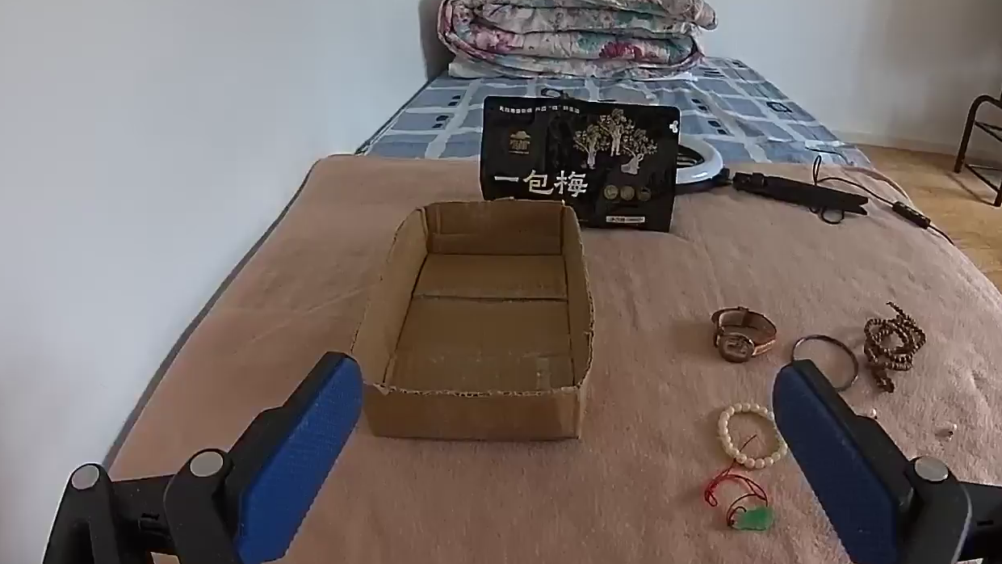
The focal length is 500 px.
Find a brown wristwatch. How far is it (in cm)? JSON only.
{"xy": [743, 333], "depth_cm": 43.8}
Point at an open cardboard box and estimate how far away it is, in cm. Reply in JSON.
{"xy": [480, 323], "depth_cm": 44.9}
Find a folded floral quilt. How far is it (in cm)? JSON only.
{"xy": [573, 20], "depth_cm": 125.5}
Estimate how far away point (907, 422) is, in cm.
33.1
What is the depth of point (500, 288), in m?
0.49
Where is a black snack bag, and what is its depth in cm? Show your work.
Position in the image: (581, 162)
Edges: (480, 151), (676, 171)
Span in pixels = sqrt((676 - 480)^2 + (171 - 151)^2) = 197 px
True span: about 23.7 cm
Depth = focal length * true span / span in pixels = 500 * 23.7 / 197 = 60.2 cm
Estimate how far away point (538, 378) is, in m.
0.39
